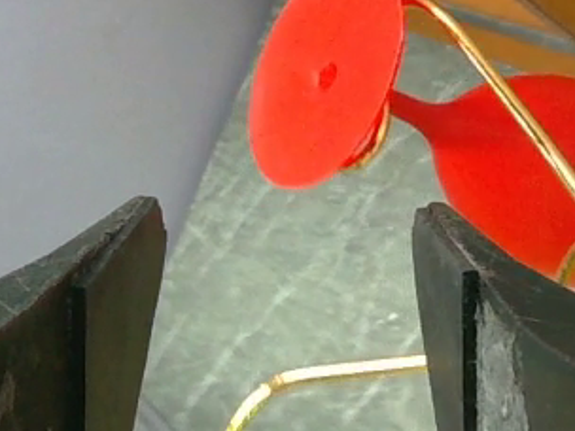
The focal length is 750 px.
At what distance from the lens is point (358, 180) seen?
659 mm

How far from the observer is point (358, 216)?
65.0cm

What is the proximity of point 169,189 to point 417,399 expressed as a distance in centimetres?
38.2

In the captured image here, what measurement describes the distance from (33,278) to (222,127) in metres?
0.737

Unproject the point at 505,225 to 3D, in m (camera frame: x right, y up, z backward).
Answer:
(0.077, -0.003, -0.260)

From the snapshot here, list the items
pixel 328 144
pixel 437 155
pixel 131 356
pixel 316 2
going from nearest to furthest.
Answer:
1. pixel 131 356
2. pixel 328 144
3. pixel 316 2
4. pixel 437 155

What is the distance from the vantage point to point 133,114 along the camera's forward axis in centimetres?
77.4

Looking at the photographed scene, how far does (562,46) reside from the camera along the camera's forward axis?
521 mm

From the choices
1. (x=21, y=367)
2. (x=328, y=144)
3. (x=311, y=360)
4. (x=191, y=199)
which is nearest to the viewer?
(x=21, y=367)

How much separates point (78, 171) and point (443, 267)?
2.252 ft

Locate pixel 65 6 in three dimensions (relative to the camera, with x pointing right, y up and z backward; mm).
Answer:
(-211, 198, -694)

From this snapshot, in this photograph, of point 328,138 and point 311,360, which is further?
point 311,360

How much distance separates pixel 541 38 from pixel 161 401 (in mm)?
517

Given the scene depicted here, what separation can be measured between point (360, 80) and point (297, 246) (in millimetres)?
489

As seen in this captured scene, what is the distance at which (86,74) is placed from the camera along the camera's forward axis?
2.392 ft

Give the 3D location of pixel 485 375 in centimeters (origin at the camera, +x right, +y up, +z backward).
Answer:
(2.4, -1.9, -9.3)

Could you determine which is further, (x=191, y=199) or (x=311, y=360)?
(x=191, y=199)

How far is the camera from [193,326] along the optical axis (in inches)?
30.82

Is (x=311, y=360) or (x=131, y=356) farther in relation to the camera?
(x=311, y=360)

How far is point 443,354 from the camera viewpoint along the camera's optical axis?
121 mm

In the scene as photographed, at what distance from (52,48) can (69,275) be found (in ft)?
2.134

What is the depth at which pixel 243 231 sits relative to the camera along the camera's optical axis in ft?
2.482

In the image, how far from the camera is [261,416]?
68.3cm
